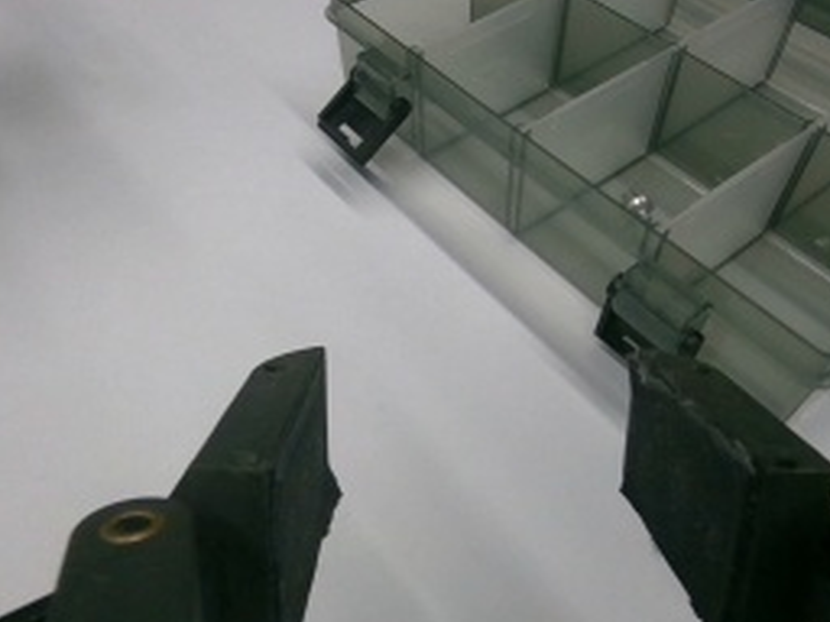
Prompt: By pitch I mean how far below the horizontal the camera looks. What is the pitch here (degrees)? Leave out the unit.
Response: 52

